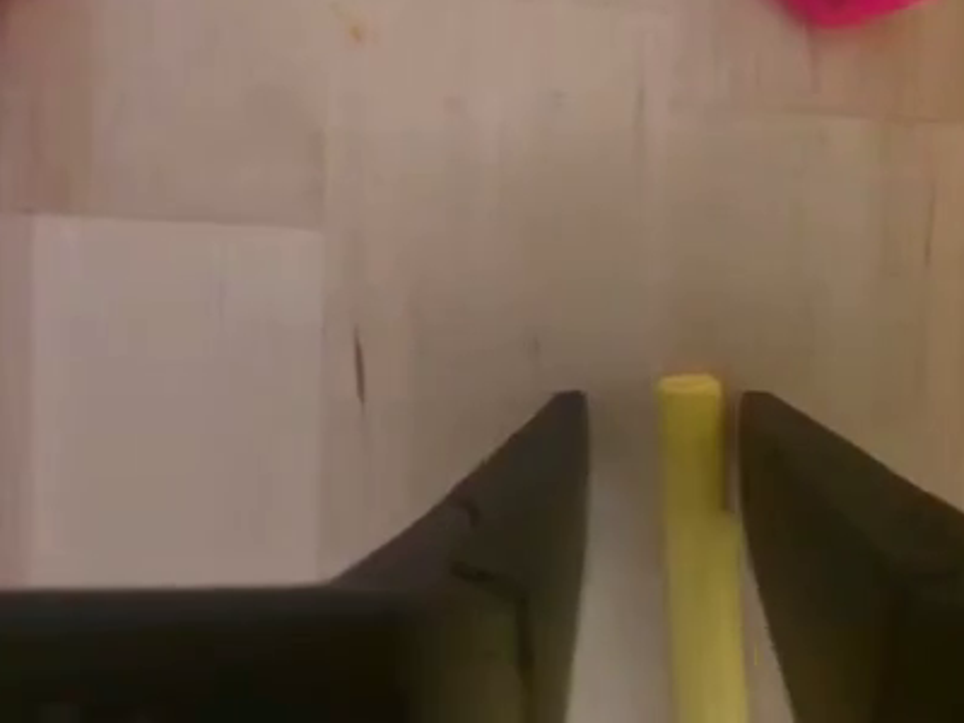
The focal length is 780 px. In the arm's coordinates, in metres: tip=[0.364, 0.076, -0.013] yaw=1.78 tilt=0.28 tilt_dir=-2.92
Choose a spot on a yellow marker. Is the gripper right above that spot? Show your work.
Yellow marker: at (690, 519)
Spot straight below the gripper: (668, 425)
Gap right in the image ≈ 0.003 m
Gap up in the image ≈ -0.013 m
Image right, in the arm's axes = (cos(yaw), sin(yaw)) = (cos(1.78), sin(1.78)) = (-0.208, 0.978)
Image up, in the arm's axes = (-sin(yaw), cos(yaw)) = (-0.978, -0.208)
Move = gap right * image right + gap up * image up = 0.003 * (-0.208, 0.978) + (-0.013) * (-0.978, -0.208) = (0.012, 0.006) m
Goal = tip + move = (0.364, 0.076) + (0.012, 0.006) = (0.376, 0.082) m
Distance to move = sqrt(0.012^2 + 0.006^2) = 0.013 m
Lined up (within 0.02 m)? 0.013 < 0.02, so yes
